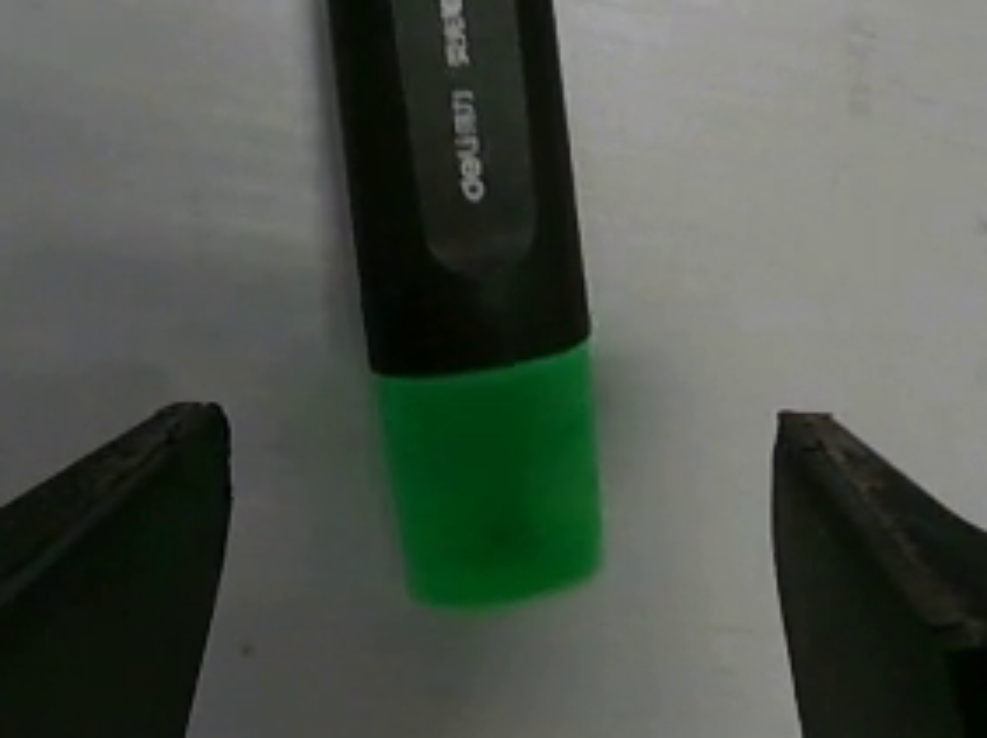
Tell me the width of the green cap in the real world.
~2.5 cm
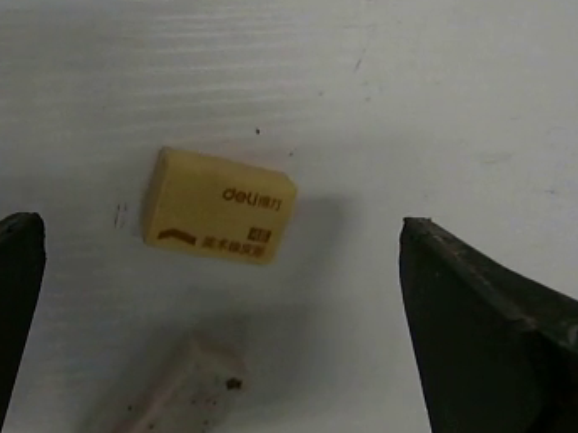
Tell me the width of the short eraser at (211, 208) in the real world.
~2.3 cm
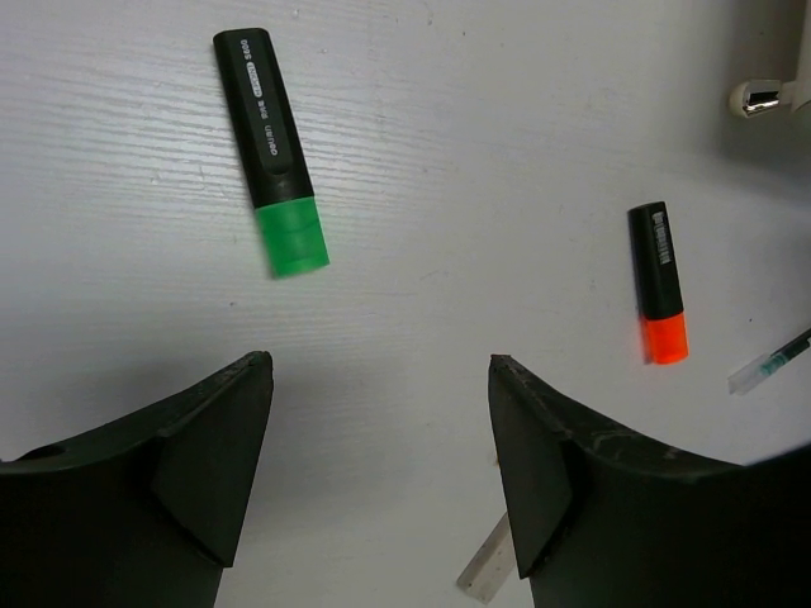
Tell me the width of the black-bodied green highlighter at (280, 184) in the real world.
~2.6 cm
